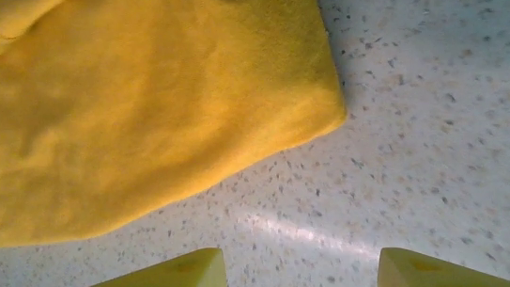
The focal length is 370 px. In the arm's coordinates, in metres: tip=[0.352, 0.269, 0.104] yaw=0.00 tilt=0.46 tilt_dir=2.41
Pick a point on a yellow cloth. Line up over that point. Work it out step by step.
Yellow cloth: pixel (163, 59)
Where the gripper would land: (365, 174)
Gap right in the image ≈ -0.071 m
Gap up in the image ≈ 0.054 m
Image right, in the arm's axes = (cos(yaw), sin(yaw)) = (cos(0.00), sin(0.00)) = (1.000, 0.000)
Image up, in the arm's axes = (-sin(yaw), cos(yaw)) = (0.000, 1.000)
Move = gap right × image right + gap up × image up = -0.071 × (1.000, 0.000) + 0.054 × (0.000, 1.000) = (-0.071, 0.054) m
Target = tip + move = (0.352, 0.269) + (-0.071, 0.054) = (0.281, 0.323) m
Length of the move = √((-0.071)² + 0.054²) = 0.089 m
Lined up before moving (within 0.02 m)? 0.089 ≥ 0.02, so no
